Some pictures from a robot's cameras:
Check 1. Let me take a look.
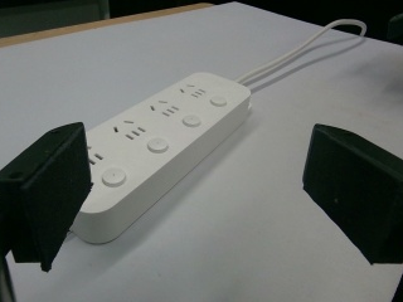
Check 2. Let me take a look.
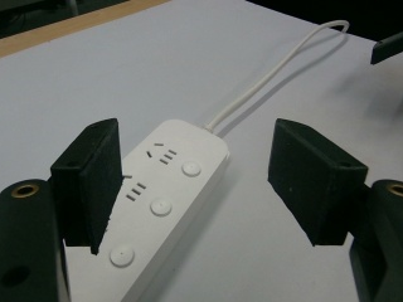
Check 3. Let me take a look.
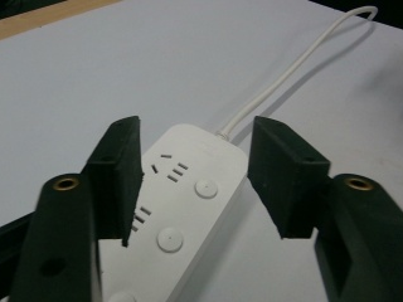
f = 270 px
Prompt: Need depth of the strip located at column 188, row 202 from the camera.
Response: 174 mm or so.

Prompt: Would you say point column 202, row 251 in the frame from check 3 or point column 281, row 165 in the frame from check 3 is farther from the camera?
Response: That would be point column 202, row 251 in the frame from check 3.

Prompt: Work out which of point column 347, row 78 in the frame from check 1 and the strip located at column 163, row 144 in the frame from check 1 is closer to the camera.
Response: Should be the strip located at column 163, row 144 in the frame from check 1.

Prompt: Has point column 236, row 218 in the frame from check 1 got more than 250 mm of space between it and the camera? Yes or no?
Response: No

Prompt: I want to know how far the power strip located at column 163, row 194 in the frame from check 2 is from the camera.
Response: Depth: 201 mm.

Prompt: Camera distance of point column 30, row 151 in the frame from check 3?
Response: Around 222 mm.

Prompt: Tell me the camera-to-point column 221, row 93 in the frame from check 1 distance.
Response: About 269 mm.

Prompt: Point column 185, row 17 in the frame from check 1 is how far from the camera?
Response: I'd say 587 mm.

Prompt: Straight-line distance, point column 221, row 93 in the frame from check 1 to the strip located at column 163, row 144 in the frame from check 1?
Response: They're about 100 mm apart.

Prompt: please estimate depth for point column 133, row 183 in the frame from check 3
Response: Estimated at 94 mm.

